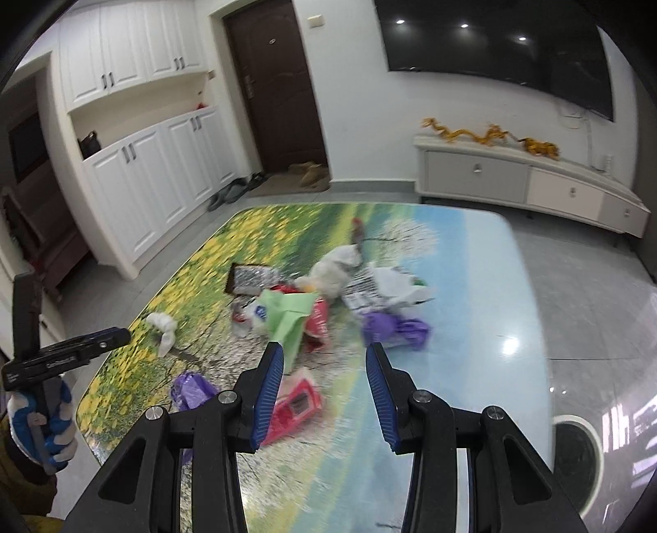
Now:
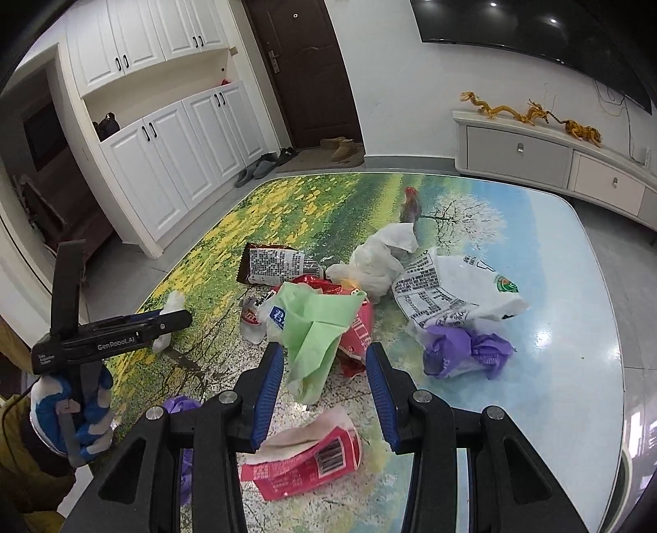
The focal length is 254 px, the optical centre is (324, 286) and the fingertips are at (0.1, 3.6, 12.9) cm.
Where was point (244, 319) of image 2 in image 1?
[233, 319]
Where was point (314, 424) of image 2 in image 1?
[287, 382]
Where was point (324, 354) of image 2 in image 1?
[293, 334]
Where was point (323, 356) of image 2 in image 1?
[293, 335]
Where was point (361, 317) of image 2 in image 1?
[318, 310]
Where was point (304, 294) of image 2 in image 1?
[279, 295]
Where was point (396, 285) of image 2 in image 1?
[345, 290]
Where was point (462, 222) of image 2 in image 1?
[402, 241]
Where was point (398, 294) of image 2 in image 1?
[346, 296]
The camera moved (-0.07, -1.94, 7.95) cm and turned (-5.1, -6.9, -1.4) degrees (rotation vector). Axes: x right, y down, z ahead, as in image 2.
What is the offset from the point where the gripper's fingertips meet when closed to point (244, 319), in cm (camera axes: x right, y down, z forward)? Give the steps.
Match in image 1: (233, 319)
Lens distortion: small
Corrected for the turn = (233, 319) rotated by (5.1, 6.9, 1.4) degrees = (266, 294)
Parallax in y = 294 - 319 = -25 px
Pixels from centre = 294 - 286 = 8 px
Depth = (focal length · move down - pixels from centre · move ahead) / parallax = (254 · (-1.94) - 8 · 7.95) / (-25) = (-492.76 - 63.6) / (-25) = -556.36 / (-25) = 22.3 cm
Right of the camera ≈ -7.3 cm
Down from the camera ≈ 3.0 cm
From the fingertips = (right, down, depth) - fingertips = (-7.3, 3.0, 22.3) - (0.1, 3.6, 12.9) = (-7.4, -0.6, 9.4) cm
Would closing now pinch that exact spot? no
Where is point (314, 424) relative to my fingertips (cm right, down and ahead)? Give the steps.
Match in image 1: (287, 382)
Lens distortion: too large to triangulate
Depth ≈ 13.5 cm
Right of the camera ≈ -0.6 cm
Down from the camera ≈ 8.2 cm
From the fingertips = (right, down, depth) - fingertips = (-0.6, 8.2, 13.5) - (0.1, 3.6, 12.9) = (-0.7, 4.6, 0.6) cm
Would closing now pinch that exact spot? no
